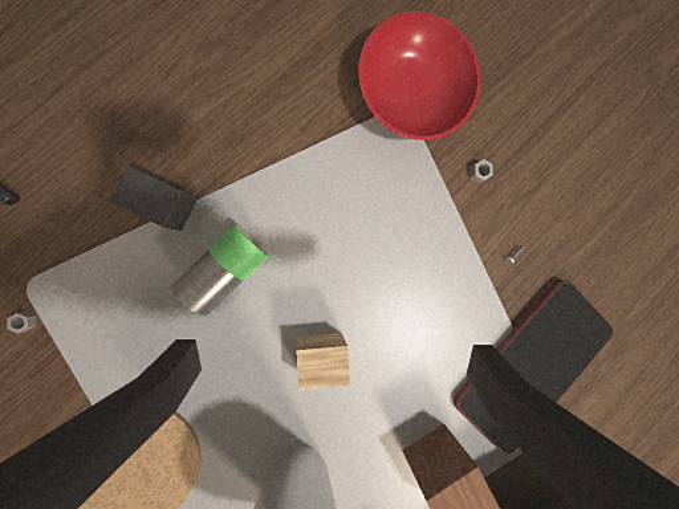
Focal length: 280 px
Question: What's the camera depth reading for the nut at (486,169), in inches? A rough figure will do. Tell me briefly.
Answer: 9 inches, roughly.

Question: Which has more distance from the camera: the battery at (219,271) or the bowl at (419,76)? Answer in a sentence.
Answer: The bowl lies farther out.

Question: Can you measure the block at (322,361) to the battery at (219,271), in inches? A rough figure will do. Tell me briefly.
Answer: Straight line: 4 inches.

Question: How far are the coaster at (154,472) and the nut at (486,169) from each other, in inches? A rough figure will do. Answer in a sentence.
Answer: That's roughly 14 inches.

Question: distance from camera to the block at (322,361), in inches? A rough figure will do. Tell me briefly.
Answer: Roughly 8 inches.

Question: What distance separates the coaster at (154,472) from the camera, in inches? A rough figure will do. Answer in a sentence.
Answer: That's 8 inches.

